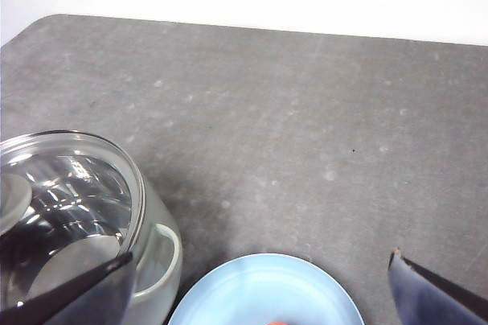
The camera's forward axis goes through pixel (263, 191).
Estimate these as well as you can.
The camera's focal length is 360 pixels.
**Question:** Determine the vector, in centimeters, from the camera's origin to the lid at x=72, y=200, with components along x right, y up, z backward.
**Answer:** (-22.2, -1.0, -42.4)

